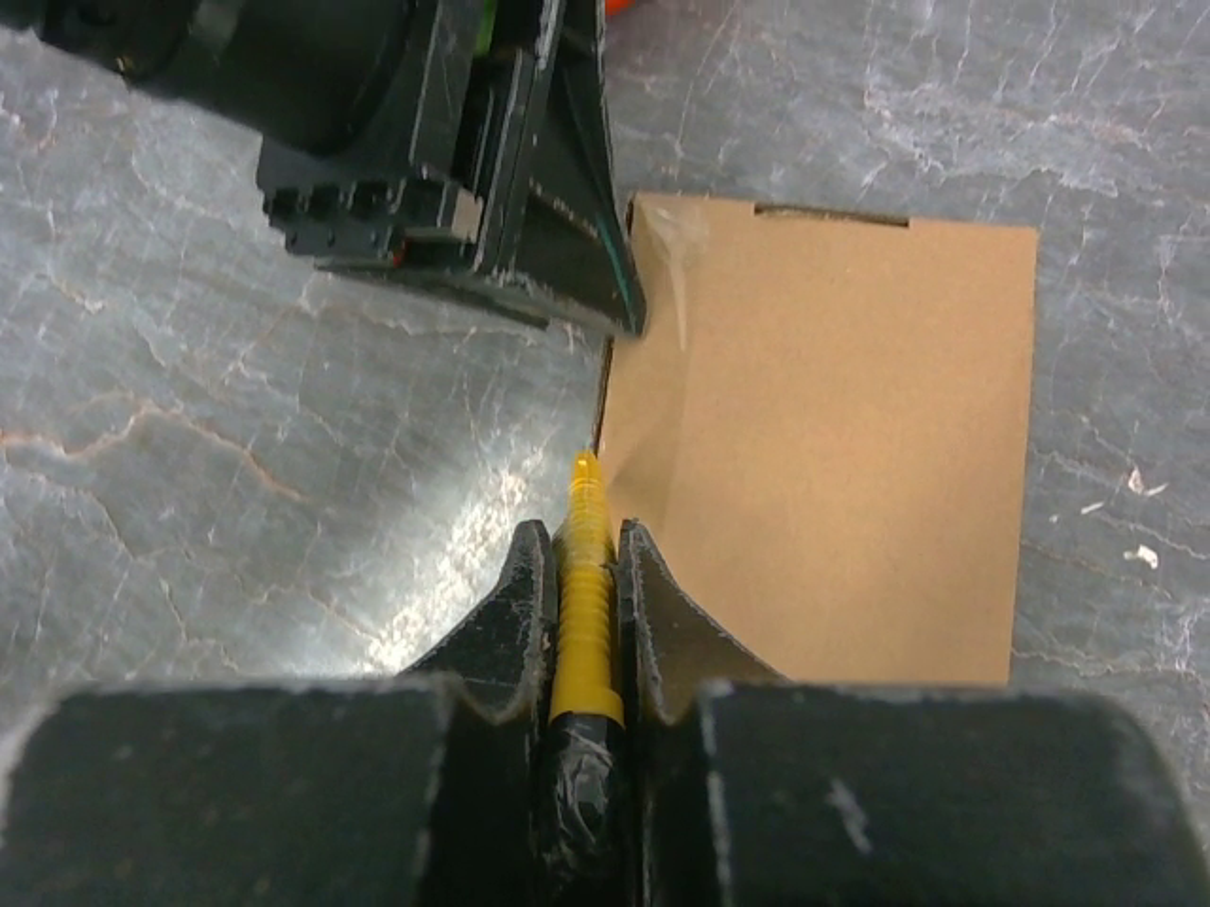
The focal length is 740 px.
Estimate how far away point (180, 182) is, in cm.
30.4
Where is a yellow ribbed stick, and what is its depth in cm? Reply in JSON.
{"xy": [587, 690], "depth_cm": 9.1}
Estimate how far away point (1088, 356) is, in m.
0.26
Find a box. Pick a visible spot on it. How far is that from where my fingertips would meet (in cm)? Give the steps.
Where the fingertips would meet: pixel (590, 545), depth: about 14.9 cm
Box: pixel (813, 429), depth: about 23.1 cm
Ahead = object depth - fingertip depth = 23.1 - 14.9 = 8.2 cm
Right of the fingertips: about 6.9 cm
Down from the fingertips: about -2.6 cm
Straight-line distance = sqrt(ahead^2 + right^2 + down^2) = sqrt(8.2^2 + 6.9^2 + (-2.6)^2) = 11.0 cm
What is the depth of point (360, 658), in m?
0.27
